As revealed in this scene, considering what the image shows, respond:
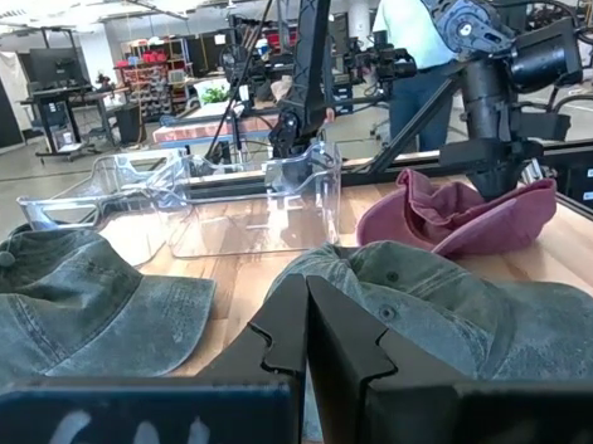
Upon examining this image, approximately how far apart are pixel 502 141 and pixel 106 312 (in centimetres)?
47.5

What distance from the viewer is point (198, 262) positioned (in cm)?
52.1

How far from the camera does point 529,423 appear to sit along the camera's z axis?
37 millimetres

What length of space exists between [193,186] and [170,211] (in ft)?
0.507

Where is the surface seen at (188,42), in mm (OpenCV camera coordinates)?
(-1184, -1956, 4372)

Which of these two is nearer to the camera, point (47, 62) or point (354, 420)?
point (354, 420)

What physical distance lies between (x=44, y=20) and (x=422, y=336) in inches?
205.63

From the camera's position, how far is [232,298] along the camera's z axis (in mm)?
437

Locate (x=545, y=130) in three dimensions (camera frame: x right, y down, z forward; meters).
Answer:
(0.288, -0.107, 0.486)

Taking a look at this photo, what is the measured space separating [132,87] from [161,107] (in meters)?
0.382

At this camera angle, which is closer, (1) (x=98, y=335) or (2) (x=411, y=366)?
(2) (x=411, y=366)

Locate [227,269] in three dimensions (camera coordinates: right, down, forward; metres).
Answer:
(-0.086, 0.059, 0.497)

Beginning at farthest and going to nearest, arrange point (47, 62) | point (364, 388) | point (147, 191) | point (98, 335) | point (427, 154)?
point (47, 62) → point (427, 154) → point (147, 191) → point (98, 335) → point (364, 388)

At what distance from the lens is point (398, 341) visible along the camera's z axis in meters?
0.070

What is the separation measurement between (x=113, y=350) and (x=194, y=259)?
0.191m

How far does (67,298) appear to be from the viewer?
0.352 metres

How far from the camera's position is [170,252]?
1.835ft

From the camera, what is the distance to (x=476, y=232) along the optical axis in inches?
18.20

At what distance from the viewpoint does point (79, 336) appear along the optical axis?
1.134ft

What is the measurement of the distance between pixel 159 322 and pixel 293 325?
1.068 ft

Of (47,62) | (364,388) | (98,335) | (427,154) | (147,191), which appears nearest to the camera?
(364,388)

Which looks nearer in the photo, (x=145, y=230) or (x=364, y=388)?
(x=364, y=388)

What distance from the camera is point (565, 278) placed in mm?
416
